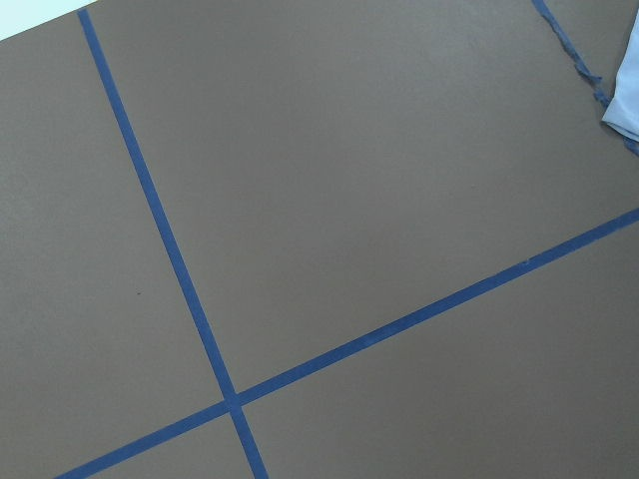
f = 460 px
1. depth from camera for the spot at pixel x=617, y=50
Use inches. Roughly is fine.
About 17 inches
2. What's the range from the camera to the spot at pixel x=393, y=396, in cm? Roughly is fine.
About 37 centimeters
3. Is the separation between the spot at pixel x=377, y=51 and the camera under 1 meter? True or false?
True
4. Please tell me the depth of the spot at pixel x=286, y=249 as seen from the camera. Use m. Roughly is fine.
About 0.40 meters
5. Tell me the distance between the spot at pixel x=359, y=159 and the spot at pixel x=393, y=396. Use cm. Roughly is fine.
About 20 centimeters
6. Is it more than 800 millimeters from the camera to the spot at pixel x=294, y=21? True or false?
False
